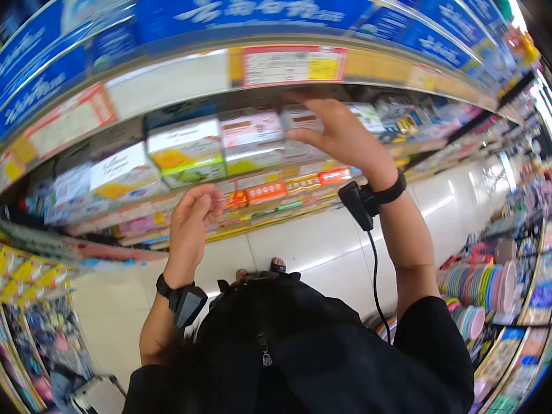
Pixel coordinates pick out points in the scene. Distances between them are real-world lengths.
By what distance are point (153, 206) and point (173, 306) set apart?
197 mm

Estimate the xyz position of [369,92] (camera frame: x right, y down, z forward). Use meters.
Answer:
(0.186, -0.222, 0.342)

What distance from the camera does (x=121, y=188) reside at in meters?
0.263

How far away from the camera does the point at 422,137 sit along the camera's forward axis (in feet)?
1.516

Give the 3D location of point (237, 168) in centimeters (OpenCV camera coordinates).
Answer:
(-6.5, -6.6, 35.8)

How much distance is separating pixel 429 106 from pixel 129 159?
612 mm

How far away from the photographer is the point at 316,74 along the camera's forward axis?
16.2 centimetres

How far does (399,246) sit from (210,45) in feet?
1.141

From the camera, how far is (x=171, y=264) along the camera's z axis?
0.272 meters

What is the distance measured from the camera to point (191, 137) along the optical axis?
0.806 feet

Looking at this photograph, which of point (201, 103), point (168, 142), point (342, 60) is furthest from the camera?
point (201, 103)

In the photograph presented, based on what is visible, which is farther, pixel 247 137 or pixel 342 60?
pixel 247 137

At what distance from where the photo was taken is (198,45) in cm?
11.0

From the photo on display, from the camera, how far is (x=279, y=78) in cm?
15.6

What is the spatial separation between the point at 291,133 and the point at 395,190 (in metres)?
0.161

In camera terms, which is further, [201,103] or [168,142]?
[201,103]

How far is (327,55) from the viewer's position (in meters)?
0.146

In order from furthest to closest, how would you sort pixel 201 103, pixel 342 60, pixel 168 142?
1. pixel 201 103
2. pixel 168 142
3. pixel 342 60

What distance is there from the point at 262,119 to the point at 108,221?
0.366 m

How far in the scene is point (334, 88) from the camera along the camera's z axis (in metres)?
0.390

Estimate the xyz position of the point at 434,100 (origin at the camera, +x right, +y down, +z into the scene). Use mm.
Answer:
(374, -243, 343)

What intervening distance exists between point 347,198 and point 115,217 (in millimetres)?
425

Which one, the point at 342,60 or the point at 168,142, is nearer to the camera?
the point at 342,60
